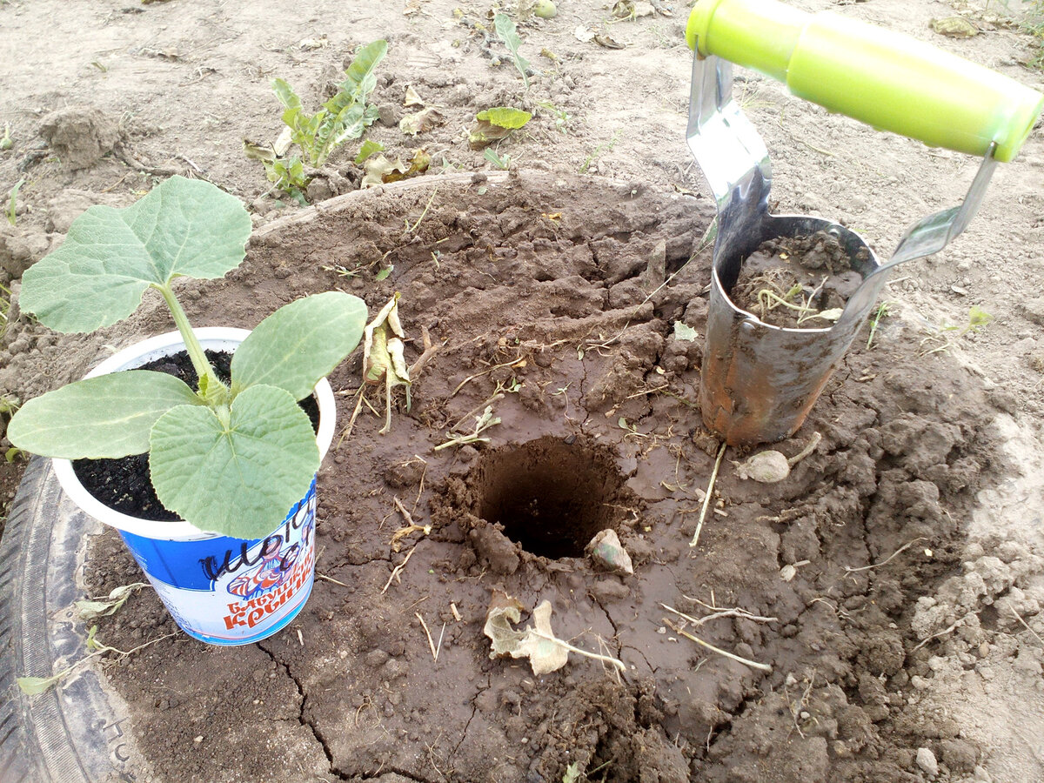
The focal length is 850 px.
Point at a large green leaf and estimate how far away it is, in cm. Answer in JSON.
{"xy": [136, 254], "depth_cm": 30.0}
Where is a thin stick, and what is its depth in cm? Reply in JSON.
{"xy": [720, 614], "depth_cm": 35.5}
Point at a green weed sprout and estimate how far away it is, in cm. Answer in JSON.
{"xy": [161, 411], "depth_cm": 29.5}
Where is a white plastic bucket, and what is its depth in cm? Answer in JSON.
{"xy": [216, 562], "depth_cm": 29.6}
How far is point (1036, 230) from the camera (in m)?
0.530
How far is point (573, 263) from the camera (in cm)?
49.2
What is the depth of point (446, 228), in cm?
50.5
